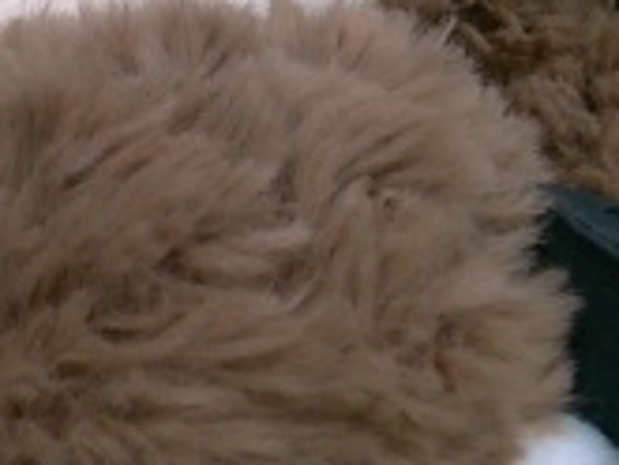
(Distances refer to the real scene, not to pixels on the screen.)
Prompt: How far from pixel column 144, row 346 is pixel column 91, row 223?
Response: About 14 mm.

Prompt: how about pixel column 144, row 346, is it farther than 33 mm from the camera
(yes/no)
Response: Yes.

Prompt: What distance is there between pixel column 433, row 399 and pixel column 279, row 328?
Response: About 16 mm.

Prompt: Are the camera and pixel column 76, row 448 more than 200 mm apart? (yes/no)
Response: No.

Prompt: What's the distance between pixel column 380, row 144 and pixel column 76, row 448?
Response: About 45 mm.

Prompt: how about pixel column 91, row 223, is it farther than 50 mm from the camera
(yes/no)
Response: Yes.

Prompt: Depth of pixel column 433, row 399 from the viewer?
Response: About 83 mm.

